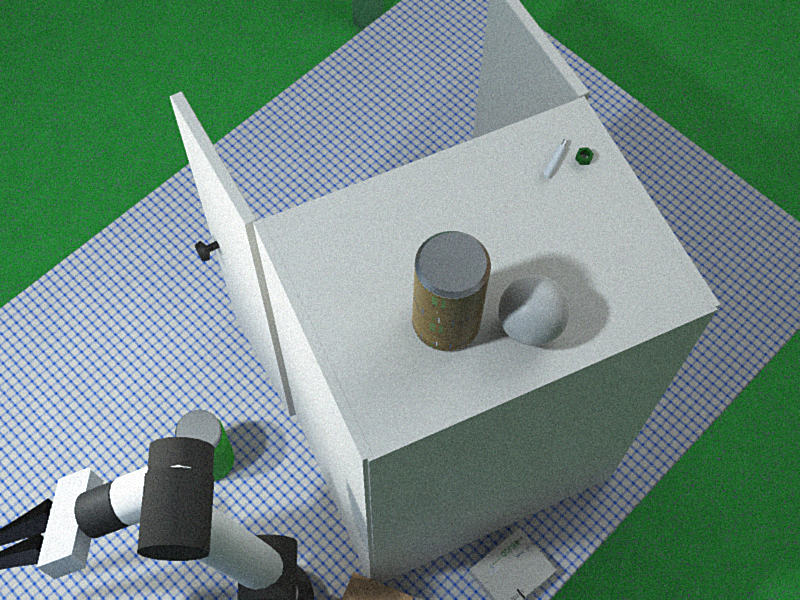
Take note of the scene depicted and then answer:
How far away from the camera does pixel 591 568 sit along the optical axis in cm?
220.9

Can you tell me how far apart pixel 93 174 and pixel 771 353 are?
1.685 m

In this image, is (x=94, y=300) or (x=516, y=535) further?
(x=94, y=300)

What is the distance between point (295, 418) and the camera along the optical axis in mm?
1582

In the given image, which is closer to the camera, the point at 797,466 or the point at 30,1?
the point at 797,466

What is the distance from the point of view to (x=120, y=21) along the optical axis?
282.8 centimetres

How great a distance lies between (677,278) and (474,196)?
21.8 cm

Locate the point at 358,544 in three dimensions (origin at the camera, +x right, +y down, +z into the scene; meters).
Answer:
(-0.054, 0.320, 1.405)

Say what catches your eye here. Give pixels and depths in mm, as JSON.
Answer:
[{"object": "plug", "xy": [555, 159], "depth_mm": 1108}, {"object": "ball", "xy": [534, 310], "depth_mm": 971}]

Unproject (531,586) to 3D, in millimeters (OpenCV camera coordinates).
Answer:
(178, 387, 1450)

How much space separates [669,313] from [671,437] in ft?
1.910

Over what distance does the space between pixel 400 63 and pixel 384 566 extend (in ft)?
2.946

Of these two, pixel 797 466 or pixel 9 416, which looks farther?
pixel 797 466

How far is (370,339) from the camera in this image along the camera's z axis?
3.366 ft

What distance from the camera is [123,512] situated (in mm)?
1144

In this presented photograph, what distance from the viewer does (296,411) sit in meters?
1.547

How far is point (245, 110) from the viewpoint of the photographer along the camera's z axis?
2706mm

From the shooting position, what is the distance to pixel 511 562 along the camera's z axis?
146.4 cm
